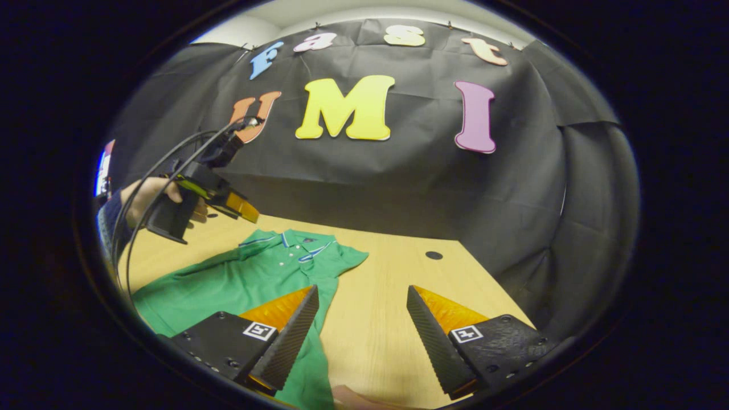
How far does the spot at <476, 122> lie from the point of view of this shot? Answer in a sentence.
The distance from the camera to the spot at <476, 122> is 46.7 cm.
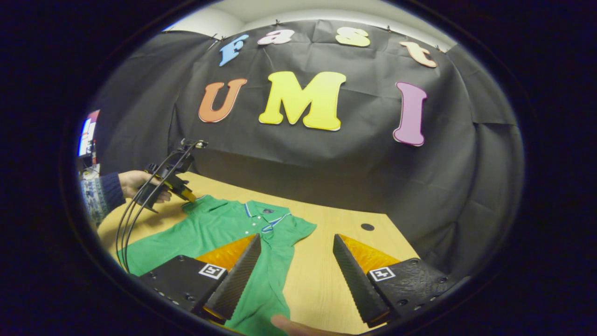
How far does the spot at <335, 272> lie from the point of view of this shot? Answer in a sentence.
The distance from the camera to the spot at <335, 272> is 26.2 cm.
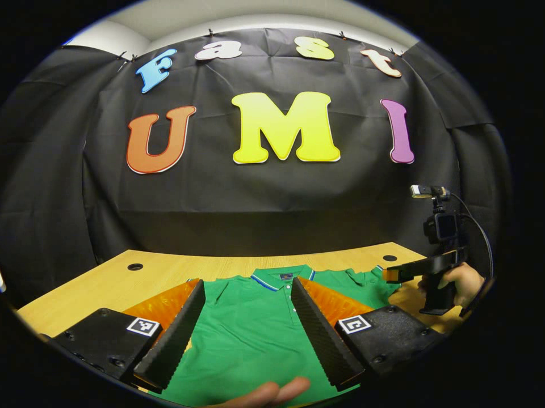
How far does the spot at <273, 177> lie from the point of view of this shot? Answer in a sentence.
The distance from the camera to the spot at <273, 177> is 54.5 cm.
